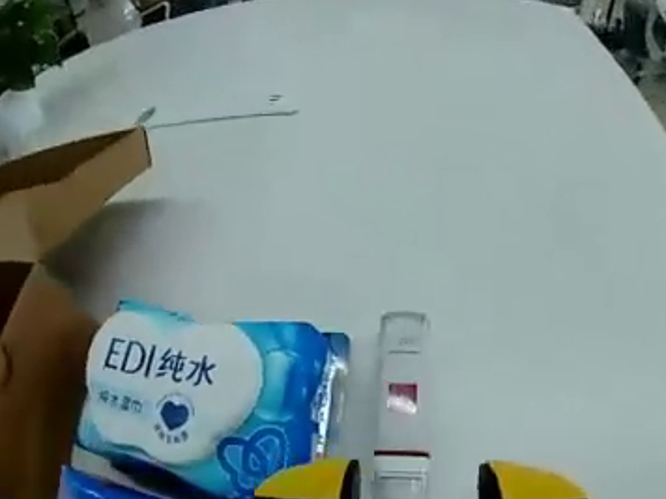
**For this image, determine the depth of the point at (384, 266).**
27.5 cm.

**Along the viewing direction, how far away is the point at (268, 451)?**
15.4 cm.

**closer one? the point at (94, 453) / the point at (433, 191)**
The point at (94, 453).

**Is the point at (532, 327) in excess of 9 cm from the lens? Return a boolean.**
True

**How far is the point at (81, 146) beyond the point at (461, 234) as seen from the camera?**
5.1 cm.

